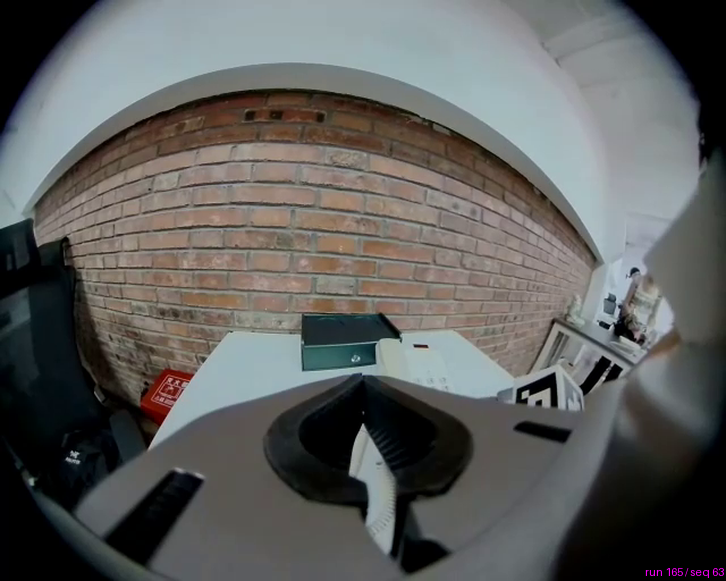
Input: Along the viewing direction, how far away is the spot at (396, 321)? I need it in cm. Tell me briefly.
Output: 56.7 centimeters.
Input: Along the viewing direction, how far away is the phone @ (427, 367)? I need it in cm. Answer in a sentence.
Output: The phone @ (427, 367) sits about 33.4 centimeters away.
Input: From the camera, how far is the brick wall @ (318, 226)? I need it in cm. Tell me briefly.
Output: Approximately 42.6 centimeters.
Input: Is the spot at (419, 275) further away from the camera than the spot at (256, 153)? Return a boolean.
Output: True
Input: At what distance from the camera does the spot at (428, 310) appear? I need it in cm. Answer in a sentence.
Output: I'd say 58.4 centimeters.
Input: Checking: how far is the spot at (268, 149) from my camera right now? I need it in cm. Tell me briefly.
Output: Maybe 33.6 centimeters.
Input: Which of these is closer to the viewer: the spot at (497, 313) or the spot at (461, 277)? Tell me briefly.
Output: The spot at (461, 277), by the look of it.
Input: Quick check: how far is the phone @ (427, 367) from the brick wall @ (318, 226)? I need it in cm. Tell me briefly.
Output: Roughly 42.8 centimeters.
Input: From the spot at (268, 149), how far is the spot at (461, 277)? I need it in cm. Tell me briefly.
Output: About 72.5 centimeters, straight-line.
